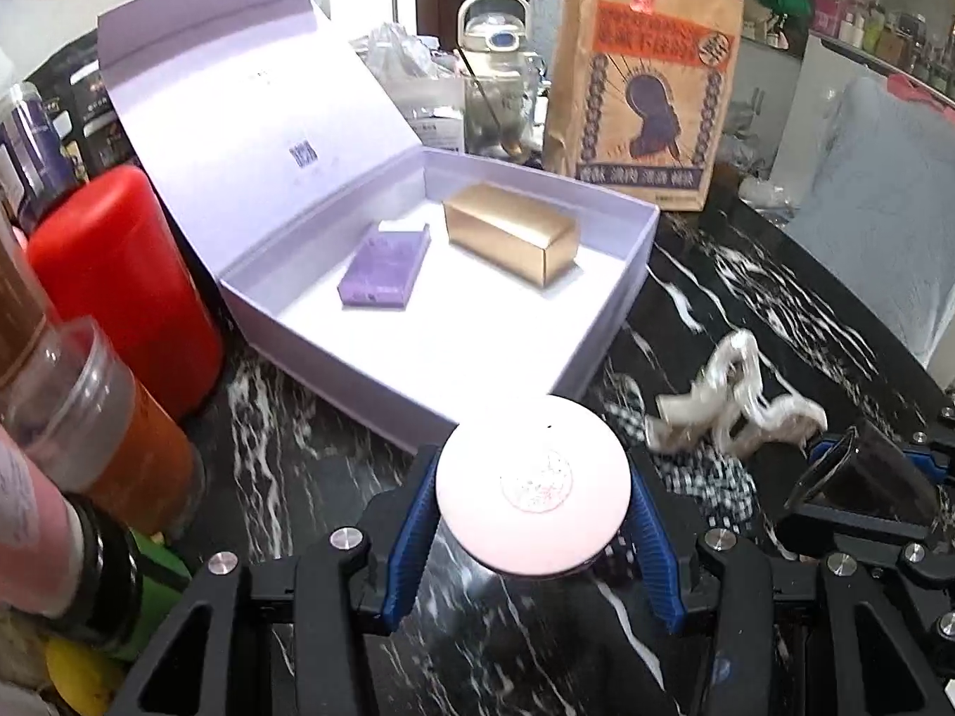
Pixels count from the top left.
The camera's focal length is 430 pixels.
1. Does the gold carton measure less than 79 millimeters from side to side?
yes
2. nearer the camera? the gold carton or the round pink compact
the round pink compact
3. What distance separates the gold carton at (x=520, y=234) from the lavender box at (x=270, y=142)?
205 millimeters
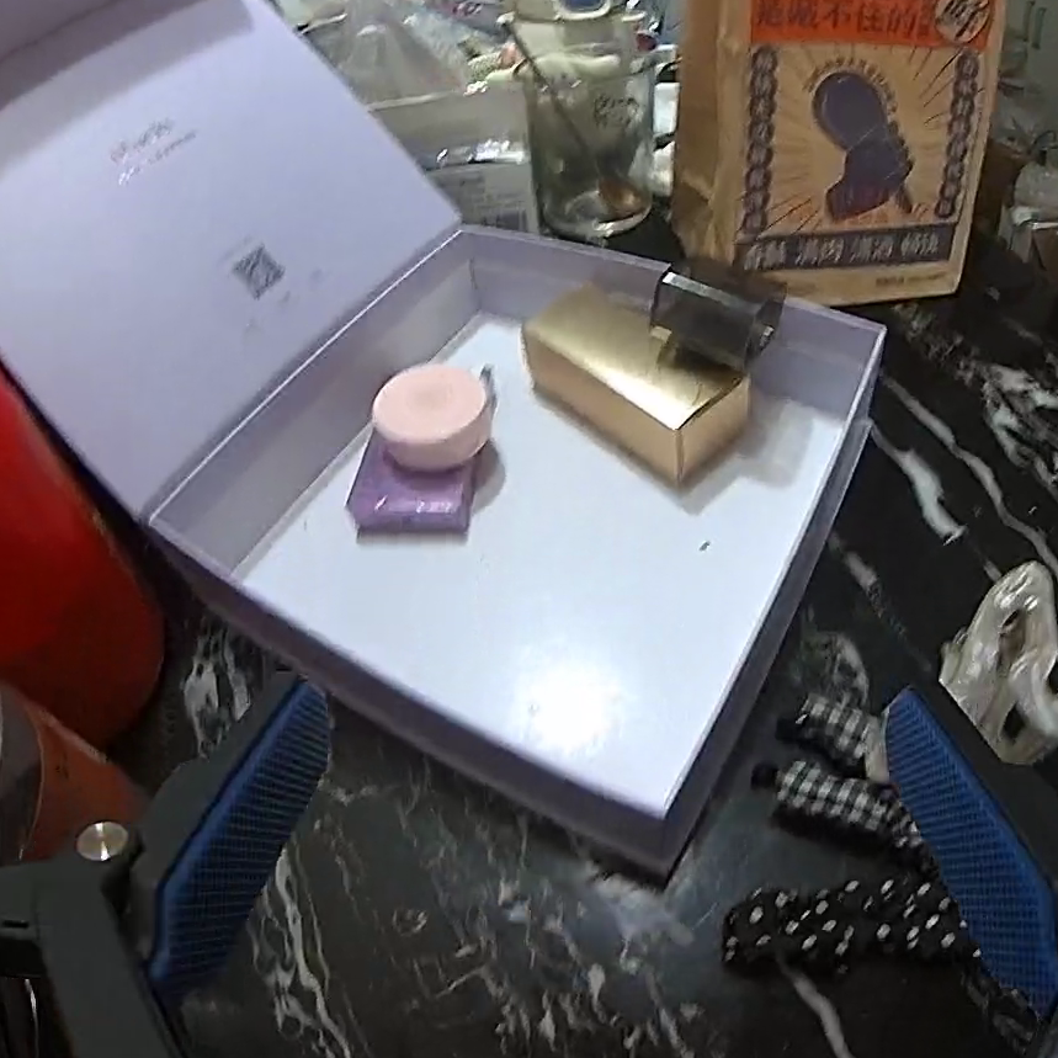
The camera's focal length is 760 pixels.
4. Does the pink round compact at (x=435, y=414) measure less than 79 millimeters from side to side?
yes
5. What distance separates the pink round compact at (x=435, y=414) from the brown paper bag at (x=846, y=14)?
258 millimeters
